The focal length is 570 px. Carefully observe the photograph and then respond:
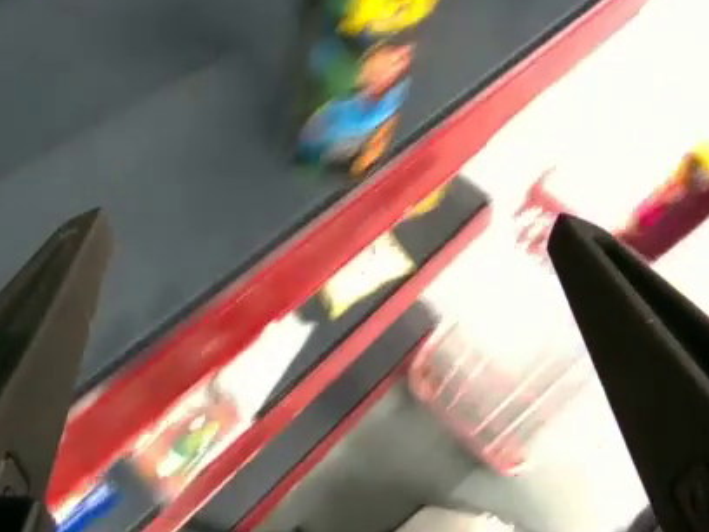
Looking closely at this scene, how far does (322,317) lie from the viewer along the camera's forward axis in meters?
0.721

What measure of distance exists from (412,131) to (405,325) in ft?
2.665

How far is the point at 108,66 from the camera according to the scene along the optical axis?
1.191 ft

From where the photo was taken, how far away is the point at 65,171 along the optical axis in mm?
317

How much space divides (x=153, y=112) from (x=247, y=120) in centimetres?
6.0

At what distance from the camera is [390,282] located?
29.90 inches

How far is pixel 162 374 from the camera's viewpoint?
0.277 meters

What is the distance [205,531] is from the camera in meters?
0.910

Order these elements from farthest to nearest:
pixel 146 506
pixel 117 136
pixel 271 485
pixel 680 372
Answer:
pixel 271 485
pixel 146 506
pixel 117 136
pixel 680 372

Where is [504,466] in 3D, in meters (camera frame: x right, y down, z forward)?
(0.277, 0.380, 1.116)

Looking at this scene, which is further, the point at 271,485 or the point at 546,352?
the point at 546,352

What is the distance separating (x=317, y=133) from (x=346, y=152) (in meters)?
0.020

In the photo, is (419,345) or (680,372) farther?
(419,345)

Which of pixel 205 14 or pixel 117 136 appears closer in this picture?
pixel 117 136

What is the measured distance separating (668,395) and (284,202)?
0.253 meters

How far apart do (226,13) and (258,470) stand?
0.778 m

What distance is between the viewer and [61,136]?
32.9 cm

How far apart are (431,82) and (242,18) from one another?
0.145 meters

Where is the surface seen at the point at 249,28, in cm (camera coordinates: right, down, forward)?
(-7.6, -17.0, 39.9)

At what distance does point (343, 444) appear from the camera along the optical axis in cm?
109.9

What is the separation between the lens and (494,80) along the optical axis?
1.303 feet

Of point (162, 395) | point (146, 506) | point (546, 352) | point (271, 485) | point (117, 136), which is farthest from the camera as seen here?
point (546, 352)

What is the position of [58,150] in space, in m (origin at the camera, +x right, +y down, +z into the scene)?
(-0.179, -0.069, 0.323)
